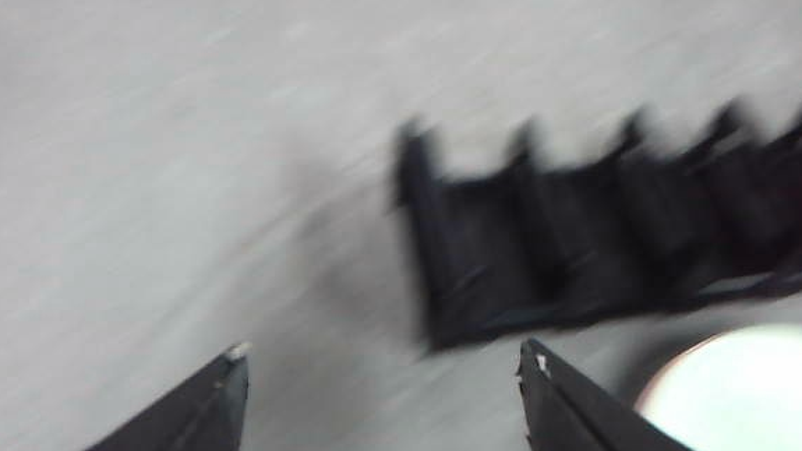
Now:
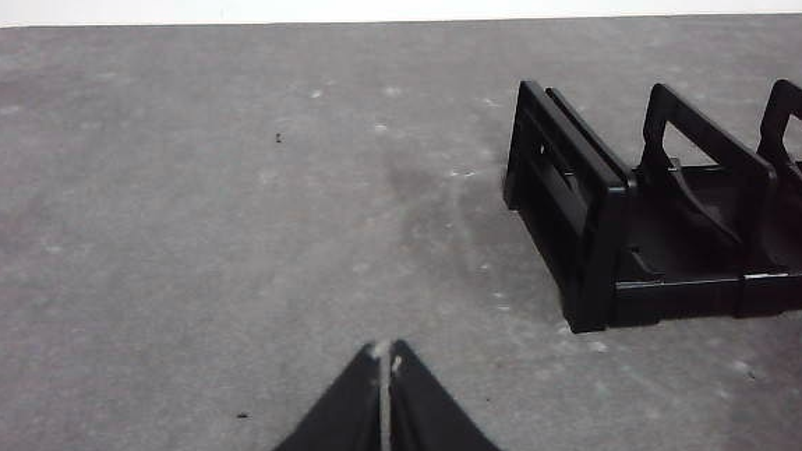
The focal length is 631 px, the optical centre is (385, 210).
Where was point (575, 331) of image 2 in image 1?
[431, 351]
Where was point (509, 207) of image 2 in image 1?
[396, 209]
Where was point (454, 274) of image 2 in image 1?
[337, 294]
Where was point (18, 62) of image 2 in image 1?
out of view
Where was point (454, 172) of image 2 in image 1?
[350, 159]
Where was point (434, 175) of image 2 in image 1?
[331, 164]
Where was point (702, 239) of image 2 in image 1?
[544, 259]
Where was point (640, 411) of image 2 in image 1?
[461, 433]
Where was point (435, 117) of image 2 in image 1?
[339, 76]
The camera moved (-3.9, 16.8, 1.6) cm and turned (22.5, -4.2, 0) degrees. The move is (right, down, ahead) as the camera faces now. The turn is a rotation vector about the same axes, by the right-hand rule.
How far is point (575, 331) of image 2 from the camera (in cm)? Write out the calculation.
Same point in image 1: (431, 351)
Lens distortion: small
With the camera's turn undone = (431, 351) rotated by (-22.5, 4.2, 0) degrees = (492, 656)
Parallax in y = 656 - 331 = 325 px
Pixels from centre = 656 - 210 = 446 px
Depth = (focal length · move down - pixels from centre · move ahead) / parallax = (631 · 16.8 - 446 · 1.6) / 325 = (10600.8 - 713.6) / 325 = 9887.2 / 325 = 30.4 cm
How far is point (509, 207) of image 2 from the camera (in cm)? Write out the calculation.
Same point in image 1: (396, 209)
Lens distortion: small
With the camera's turn undone = (396, 209) rotated by (-22.5, 4.2, 0) degrees = (446, 471)
Parallax in y = 471 - 207 = 264 px
Pixels from centre = 471 - 210 = 261 px
Depth = (focal length · move down - pixels from centre · move ahead) / parallax = (631 · 16.8 - 261 · 1.6) / 264 = (10600.8 - 417.6) / 264 = 10183.2 / 264 = 38.6 cm
